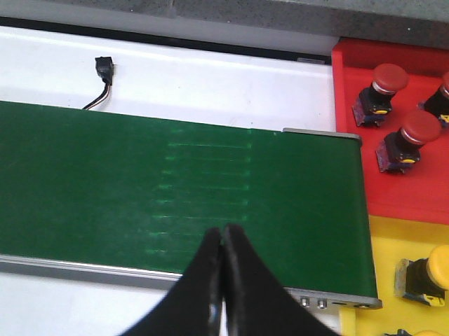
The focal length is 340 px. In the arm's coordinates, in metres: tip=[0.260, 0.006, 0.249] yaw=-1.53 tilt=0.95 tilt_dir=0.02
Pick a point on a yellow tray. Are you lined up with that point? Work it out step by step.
Yellow tray: pixel (398, 239)
Going straight down, the gripper lands at: (226, 329)
Error right in the image ≈ 0.179 m
Error up in the image ≈ 0.091 m
Image right, in the arm's axes = (cos(yaw), sin(yaw)) = (cos(-1.53), sin(-1.53)) = (0.041, -0.999)
Image up, in the arm's axes = (-sin(yaw), cos(yaw)) = (0.999, 0.041)
Move = error right × image right + error up × image up = 0.179 × (0.041, -0.999) + 0.091 × (0.999, 0.041) = (0.098, -0.175) m
New position = tip + move = (0.260, 0.006) + (0.098, -0.175) = (0.358, -0.169) m
Length of the move = √(0.098² + (-0.175)²) = 0.201 m
Lined up (within 0.02 m)? 0.201 ≥ 0.02, so no
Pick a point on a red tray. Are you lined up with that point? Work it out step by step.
Red tray: pixel (415, 195)
Going straight down, the gripper lands at: (226, 329)
Error right in the image ≈ 0.213 m
Error up in the image ≈ 0.140 m
Image right, in the arm's axes = (cos(yaw), sin(yaw)) = (cos(-1.53), sin(-1.53)) = (0.041, -0.999)
Image up, in the arm's axes = (-sin(yaw), cos(yaw)) = (0.999, 0.041)
Move = error right × image right + error up × image up = 0.213 × (0.041, -0.999) + 0.140 × (0.999, 0.041) = (0.149, -0.207) m
New position = tip + move = (0.260, 0.006) + (0.149, -0.207) = (0.409, -0.201) m
Length of the move = √(0.149² + (-0.207)²) = 0.255 m
Lined up (within 0.02 m)? 0.255 ≥ 0.02, so no
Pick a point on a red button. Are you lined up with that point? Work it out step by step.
Red button: pixel (390, 77)
Going straight down, the gripper lands at: (226, 329)
Error right in the image ≈ 0.180 m
Error up in the image ≈ 0.239 m
Image right, in the arm's axes = (cos(yaw), sin(yaw)) = (cos(-1.53), sin(-1.53)) = (0.041, -0.999)
Image up, in the arm's axes = (-sin(yaw), cos(yaw)) = (0.999, 0.041)
Move = error right × image right + error up × image up = 0.180 × (0.041, -0.999) + 0.239 × (0.999, 0.041) = (0.246, -0.170) m
New position = tip + move = (0.260, 0.006) + (0.246, -0.170) = (0.506, -0.164) m
Length of the move = √(0.246² + (-0.170)²) = 0.299 m
Lined up (within 0.02 m)? 0.299 ≥ 0.02, so no
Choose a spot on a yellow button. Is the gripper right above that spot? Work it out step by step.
Yellow button: pixel (438, 258)
Going straight down, the gripper lands at: (226, 329)
Error right in the image ≈ 0.170 m
Error up in the image ≈ 0.049 m
Image right, in the arm's axes = (cos(yaw), sin(yaw)) = (cos(-1.53), sin(-1.53)) = (0.041, -0.999)
Image up, in the arm's axes = (-sin(yaw), cos(yaw)) = (0.999, 0.041)
Move = error right × image right + error up × image up = 0.170 × (0.041, -0.999) + 0.049 × (0.999, 0.041) = (0.056, -0.168) m
New position = tip + move = (0.260, 0.006) + (0.056, -0.168) = (0.316, -0.162) m
Length of the move = √(0.056² + (-0.168)²) = 0.177 m
Lined up (within 0.02 m)? 0.177 ≥ 0.02, so no
